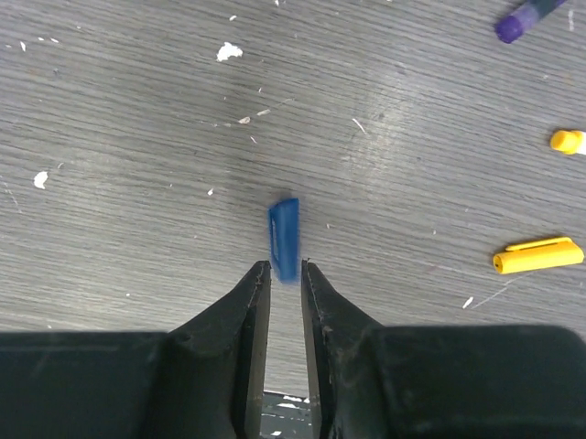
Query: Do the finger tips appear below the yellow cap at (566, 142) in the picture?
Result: yes
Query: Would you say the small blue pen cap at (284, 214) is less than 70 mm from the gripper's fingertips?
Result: yes
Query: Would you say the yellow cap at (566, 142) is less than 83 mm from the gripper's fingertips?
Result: no
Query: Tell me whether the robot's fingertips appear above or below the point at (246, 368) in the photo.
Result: above
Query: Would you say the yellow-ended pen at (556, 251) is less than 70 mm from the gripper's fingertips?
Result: no
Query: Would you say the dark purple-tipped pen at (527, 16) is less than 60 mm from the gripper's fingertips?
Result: no
